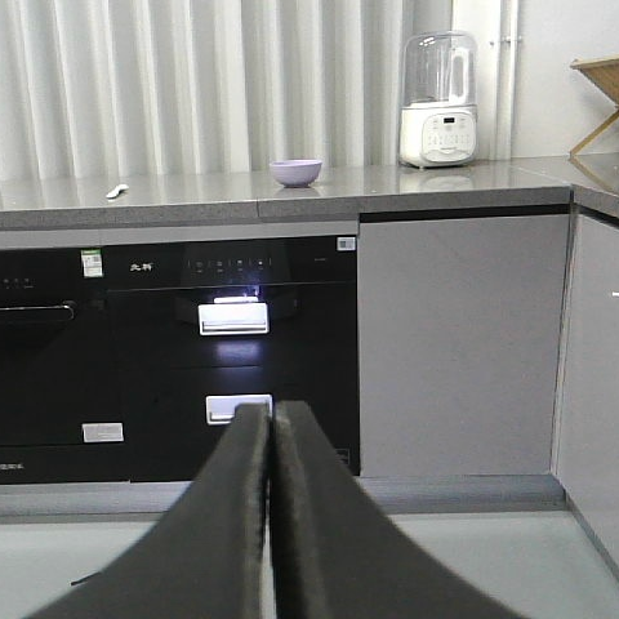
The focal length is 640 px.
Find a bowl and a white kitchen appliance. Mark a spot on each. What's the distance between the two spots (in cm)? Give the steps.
Bowl: at (294, 173), depth ≈ 153.4 cm
White kitchen appliance: at (437, 116), depth ≈ 173.7 cm
Offset across the image ≈ 43.7 cm
Depth offset = 173.7 - 153.4 = 20.3 cm
Straight-line distance = sqrt(offset across the image^2 + depth offset^2) = sqrt(43.7^2 + 20.3^2) = 48.2 cm
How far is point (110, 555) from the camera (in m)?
1.546
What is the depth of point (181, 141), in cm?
203.6
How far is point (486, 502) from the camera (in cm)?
163.1
